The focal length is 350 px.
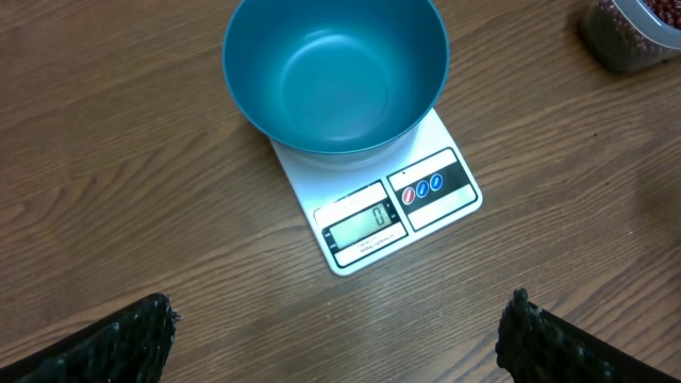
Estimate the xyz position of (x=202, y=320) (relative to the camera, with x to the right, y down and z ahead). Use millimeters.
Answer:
(-123, 114, 304)

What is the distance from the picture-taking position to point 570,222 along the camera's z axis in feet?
1.060

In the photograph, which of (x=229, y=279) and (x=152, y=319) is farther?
(x=229, y=279)

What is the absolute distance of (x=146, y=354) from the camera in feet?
0.276

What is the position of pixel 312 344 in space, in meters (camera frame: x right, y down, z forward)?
(-0.026, 0.131, 0.298)

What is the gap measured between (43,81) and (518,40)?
51.8 cm

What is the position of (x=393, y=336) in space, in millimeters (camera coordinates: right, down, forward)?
(45, 125, 299)

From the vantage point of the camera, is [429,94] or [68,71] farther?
[68,71]

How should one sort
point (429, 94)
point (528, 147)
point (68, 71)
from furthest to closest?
point (68, 71) → point (528, 147) → point (429, 94)

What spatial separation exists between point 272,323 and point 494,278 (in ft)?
0.662

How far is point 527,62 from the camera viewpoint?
0.369 metres

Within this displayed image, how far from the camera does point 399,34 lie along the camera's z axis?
304 millimetres

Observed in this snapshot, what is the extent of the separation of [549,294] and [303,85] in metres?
0.291

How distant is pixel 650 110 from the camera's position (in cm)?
35.3

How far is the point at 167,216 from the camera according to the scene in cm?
32.8

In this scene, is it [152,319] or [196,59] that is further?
[196,59]

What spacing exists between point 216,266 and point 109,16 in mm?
318

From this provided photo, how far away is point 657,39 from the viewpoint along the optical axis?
29.7cm

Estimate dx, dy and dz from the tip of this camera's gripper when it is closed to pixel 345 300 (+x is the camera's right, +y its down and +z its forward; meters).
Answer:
(0.004, 0.063, 0.212)

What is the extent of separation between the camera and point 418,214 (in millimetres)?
310

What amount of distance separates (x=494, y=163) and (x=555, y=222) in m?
0.079

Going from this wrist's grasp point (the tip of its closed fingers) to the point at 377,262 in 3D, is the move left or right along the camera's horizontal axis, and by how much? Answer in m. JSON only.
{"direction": "right", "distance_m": 0.033}

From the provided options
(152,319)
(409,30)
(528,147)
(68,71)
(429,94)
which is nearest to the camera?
(152,319)

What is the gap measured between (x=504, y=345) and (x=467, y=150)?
0.272 m

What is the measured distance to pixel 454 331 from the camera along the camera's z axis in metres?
0.299

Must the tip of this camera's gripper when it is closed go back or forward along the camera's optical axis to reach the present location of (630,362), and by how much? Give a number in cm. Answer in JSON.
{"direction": "back", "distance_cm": 3.4}

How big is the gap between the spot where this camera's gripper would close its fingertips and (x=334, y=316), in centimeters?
22.2
